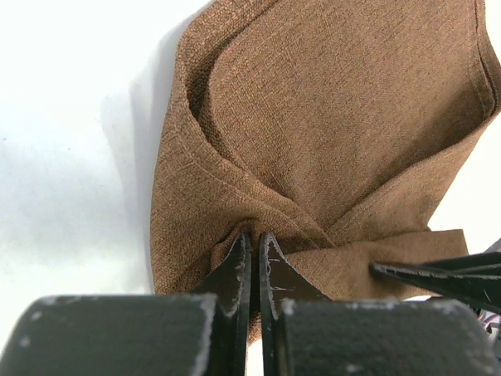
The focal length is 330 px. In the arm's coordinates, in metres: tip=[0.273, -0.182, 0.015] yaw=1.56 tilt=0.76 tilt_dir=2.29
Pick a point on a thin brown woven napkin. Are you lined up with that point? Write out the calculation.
Thin brown woven napkin: pixel (323, 124)
Going straight down, the gripper lands at: (244, 228)
Gap right in the picture: about 0.048 m
Gap up in the picture: about 0.045 m
Picture right, in the arm's axes = (cos(yaw), sin(yaw)) = (cos(1.56), sin(1.56)) = (0.011, 1.000)
Picture up, in the arm's axes = (-sin(yaw), cos(yaw)) = (-1.000, 0.011)
Move = gap right * picture right + gap up * picture up = 0.048 * (0.011, 1.000) + 0.045 * (-1.000, 0.011) = (-0.044, 0.048) m
Target = tip + move = (0.273, -0.182) + (-0.044, 0.048) = (0.229, -0.134) m
Length of the move = sqrt((-0.044)^2 + 0.048^2) = 0.065 m
Lined up (within 0.02 m)? 0.065 >= 0.02, so no
